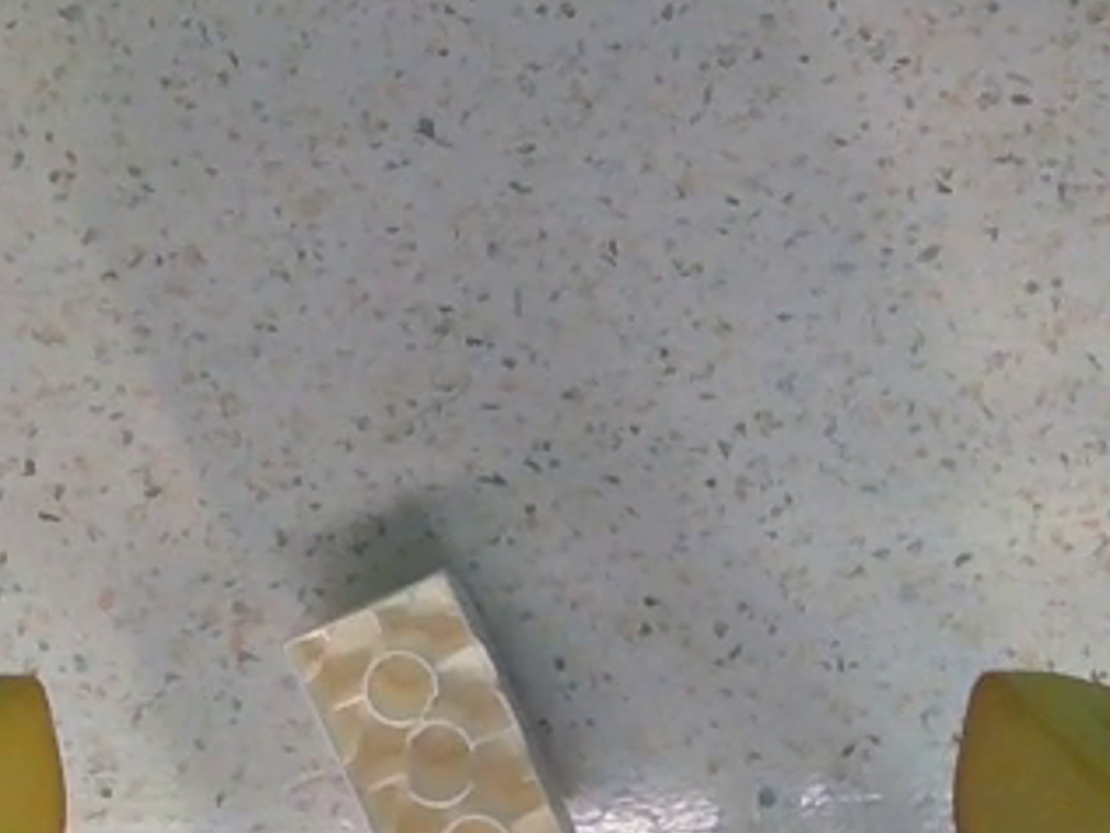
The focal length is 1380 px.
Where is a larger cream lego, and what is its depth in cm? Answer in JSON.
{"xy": [404, 687], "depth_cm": 24.2}
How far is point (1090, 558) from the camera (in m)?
0.262
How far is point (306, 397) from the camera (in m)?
0.263
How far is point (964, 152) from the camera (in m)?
0.262
